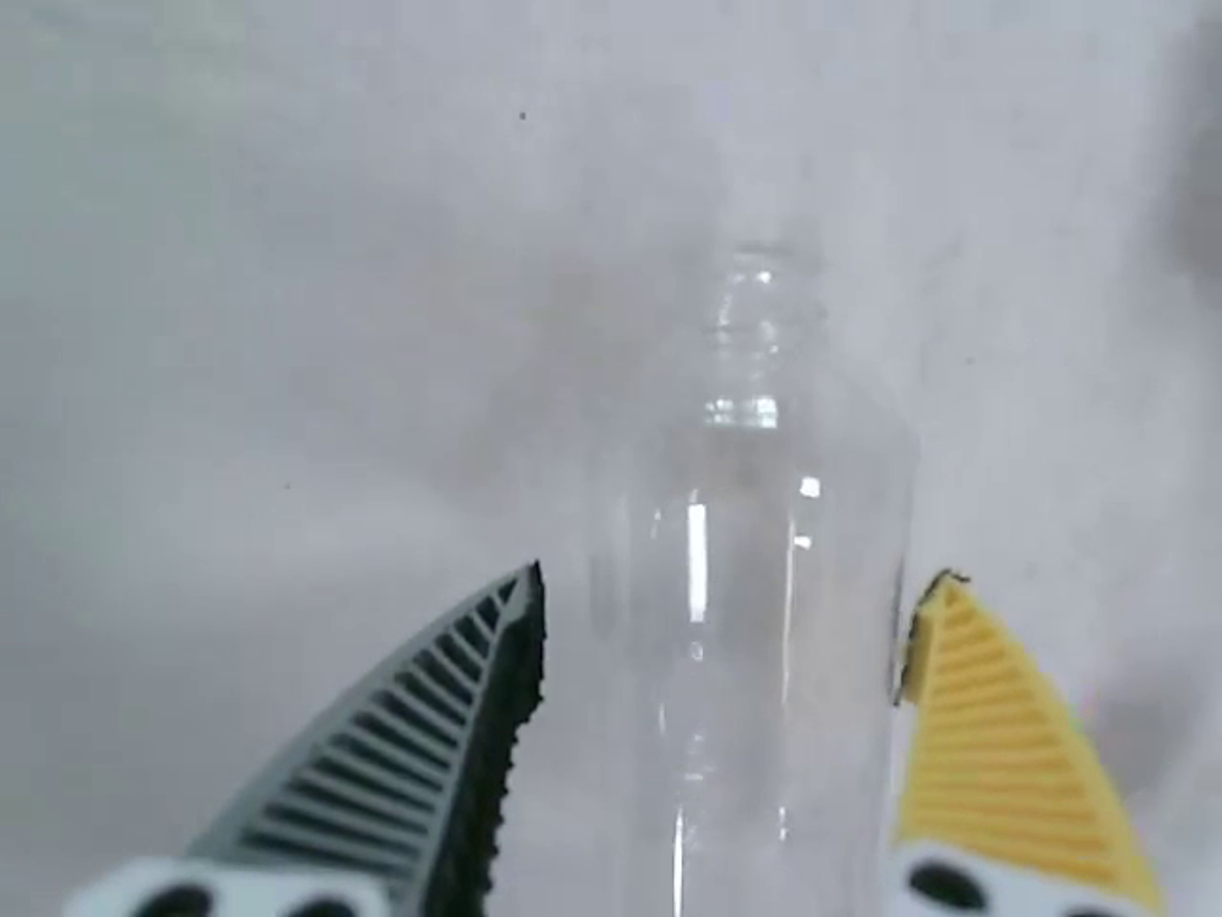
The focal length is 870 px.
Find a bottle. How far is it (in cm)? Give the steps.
Location: (749, 516)
Endpoints: (590, 581), (898, 581)
Size in pixels = 898 − 590 = 308 px
Actual size ≈ 4.8 cm
Depth = focal length × actual size ÷ size in pixels = 870 × 4.8 ÷ 308 = 13.6 cm
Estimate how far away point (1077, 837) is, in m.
0.08
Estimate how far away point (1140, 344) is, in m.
0.12
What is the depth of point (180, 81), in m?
0.12
